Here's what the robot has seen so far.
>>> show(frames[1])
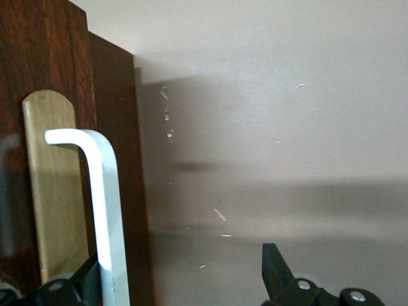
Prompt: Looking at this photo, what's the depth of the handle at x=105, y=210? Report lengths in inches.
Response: 4.7 inches.

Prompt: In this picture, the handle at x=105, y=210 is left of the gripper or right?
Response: Left.

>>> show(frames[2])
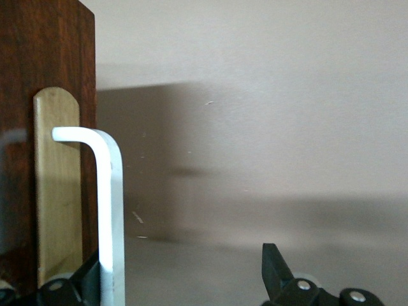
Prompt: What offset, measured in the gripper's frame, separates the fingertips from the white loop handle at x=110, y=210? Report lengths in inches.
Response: Left 1.4 inches; up 1.6 inches; back 1.7 inches.

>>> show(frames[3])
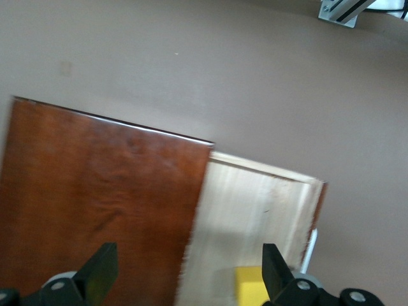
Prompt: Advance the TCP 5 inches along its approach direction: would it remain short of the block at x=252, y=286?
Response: Yes.

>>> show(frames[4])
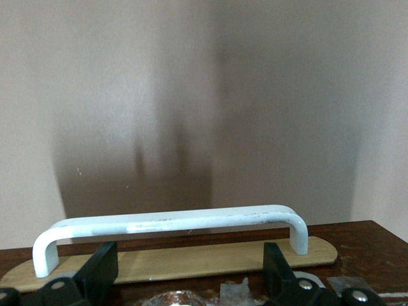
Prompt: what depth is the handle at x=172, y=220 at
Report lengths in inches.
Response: 6.0 inches.

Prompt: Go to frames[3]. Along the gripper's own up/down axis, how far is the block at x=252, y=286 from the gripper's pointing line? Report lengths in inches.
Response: Down 6.7 inches.

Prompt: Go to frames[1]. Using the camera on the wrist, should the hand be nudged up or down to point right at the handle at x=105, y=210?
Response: Up.

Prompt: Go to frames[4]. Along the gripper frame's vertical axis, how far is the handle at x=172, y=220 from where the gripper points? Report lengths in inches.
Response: Up 0.9 inches.

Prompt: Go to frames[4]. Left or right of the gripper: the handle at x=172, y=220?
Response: Left.

